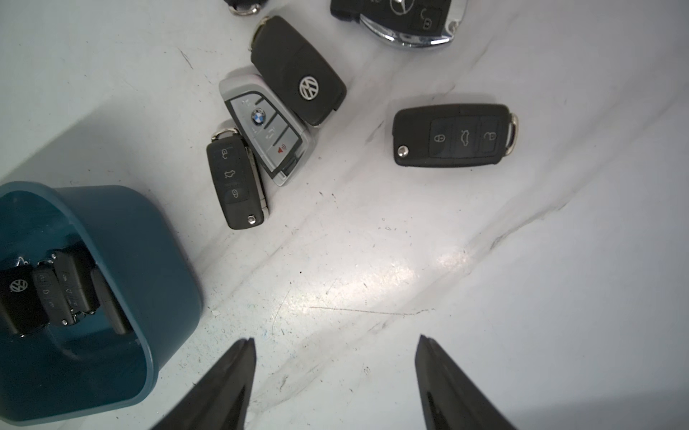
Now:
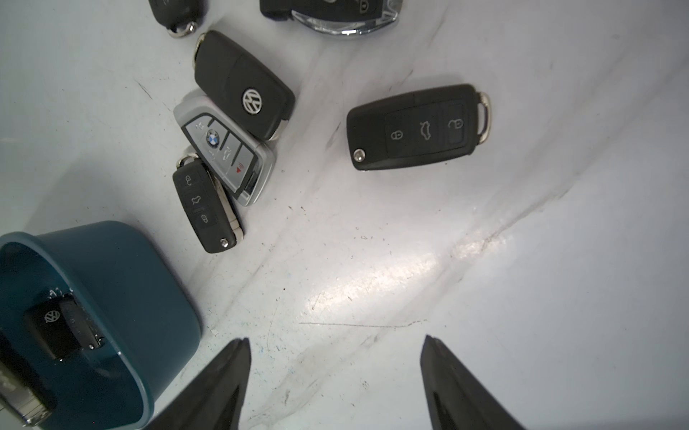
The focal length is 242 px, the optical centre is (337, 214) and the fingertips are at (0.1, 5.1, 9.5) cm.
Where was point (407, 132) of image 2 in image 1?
[449, 137]
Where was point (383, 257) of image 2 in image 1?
[403, 248]
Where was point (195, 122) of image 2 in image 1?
[242, 98]
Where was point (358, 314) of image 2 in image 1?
[371, 301]
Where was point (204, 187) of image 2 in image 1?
[240, 163]
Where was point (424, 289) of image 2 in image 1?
[436, 280]
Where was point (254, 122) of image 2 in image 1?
[307, 107]
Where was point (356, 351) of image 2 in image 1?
[363, 336]
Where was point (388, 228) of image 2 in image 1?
[412, 222]
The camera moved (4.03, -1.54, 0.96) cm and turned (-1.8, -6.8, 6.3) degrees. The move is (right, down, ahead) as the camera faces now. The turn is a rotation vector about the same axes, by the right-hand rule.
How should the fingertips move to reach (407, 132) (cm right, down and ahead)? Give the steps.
In image 1: (449, 137)
Lens distortion: small
Corrected for the turn = (449, 137) rotated by (1.8, 6.8, -6.3) degrees = (477, 109)
Parallax in x = 477 - 407 = 70 px
Pixels from centre = 477 - 337 = 140 px
Depth = (focal length × move right - pixels from centre × move ahead) / parallax = (242 × 4.03 - 140 × 0.96) / 70 = (975.26 - 134.4) / 70 = 840.86 / 70 = 12.0 cm
Right of the camera ≈ 3.5 cm
Down from the camera ≈ -3.8 cm
From the fingertips = (right, down, depth) - fingertips = (3.5, -3.8, 12.0) - (0.1, 5.1, 9.5) = (3.4, -8.9, 2.5) cm
Between the fingers? no
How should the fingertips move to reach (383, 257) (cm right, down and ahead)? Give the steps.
In image 1: (403, 248)
Lens distortion: small
Corrected for the turn = (403, 248) rotated by (1.8, 6.8, -6.3) degrees = (438, 232)
Parallax in x = 438 - 383 = 55 px
Pixels from centre = 438 - 337 = 101 px
Depth = (focal length × move right - pixels from centre × move ahead) / parallax = (242 × 4.03 - 101 × 0.96) / 55 = (975.26 - 96.96) / 55 = 878.3 / 55 = 16.0 cm
Right of the camera ≈ 3.1 cm
Down from the camera ≈ 2.6 cm
From the fingertips = (right, down, depth) - fingertips = (3.1, 2.6, 16.0) - (0.1, 5.1, 9.5) = (3.0, -2.5, 6.5) cm
Between the fingers? no
